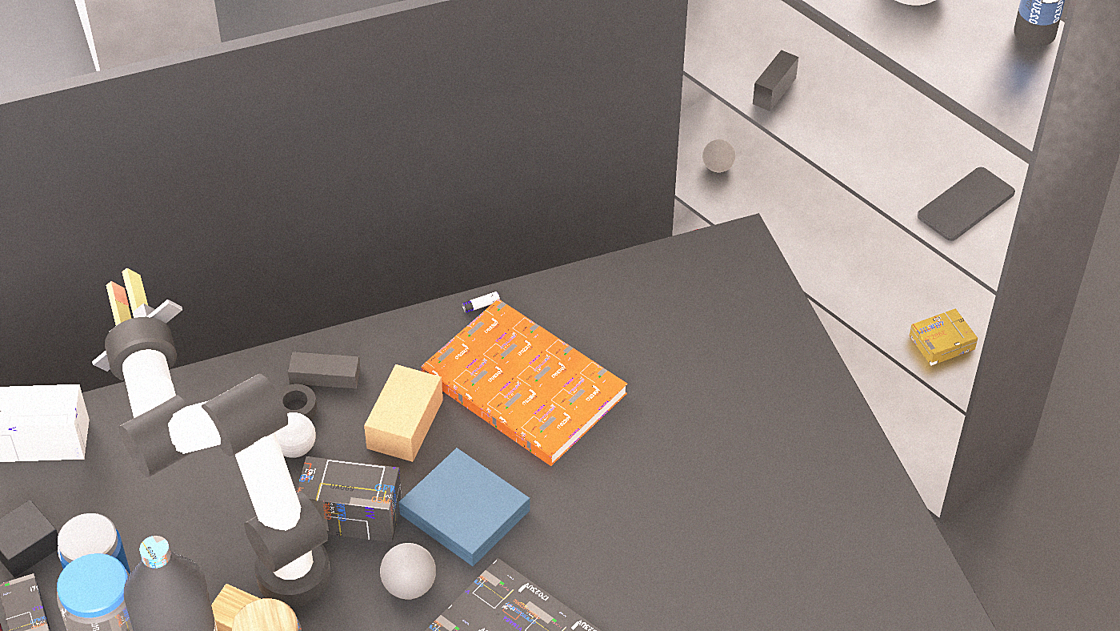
Compare the depth of the box near (464, 506) and the point at (316, 323); which is closer to the camera? Tell me briefly. The box near (464, 506) is closer to the camera.
So how far away from us is the ball near (408, 571) in this picture, in m? Tell me briefly. It's about 2.44 m away.
Does the camera see the point at (1067, 368) from a shorter distance than the point at (77, 380)? Yes or no? no
the depth at the point at (545, 333), in m? Tell me briefly. 2.73 m.
Which one is more in the foreground, the point at (490, 616) or the point at (994, 10)? Tell me briefly. The point at (490, 616) is closer.
Tell me the distance from the viewpoint to the point at (585, 549). In m, please. Tell me briefly. It's 2.53 m away.
